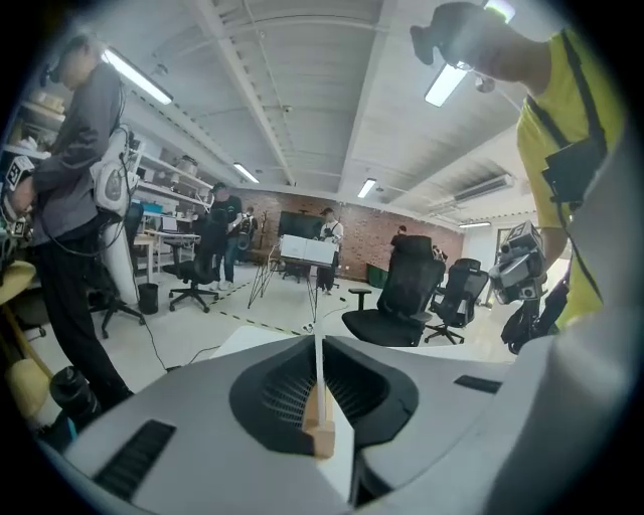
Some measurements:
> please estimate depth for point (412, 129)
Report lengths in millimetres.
1670 mm
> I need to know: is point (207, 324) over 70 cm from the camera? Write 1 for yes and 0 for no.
1
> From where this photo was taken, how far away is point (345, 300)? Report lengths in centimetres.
288.3 cm
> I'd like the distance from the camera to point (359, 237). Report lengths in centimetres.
479.6 cm
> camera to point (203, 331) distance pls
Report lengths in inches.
44.6 in
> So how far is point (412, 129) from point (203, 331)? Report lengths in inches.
142.0 in
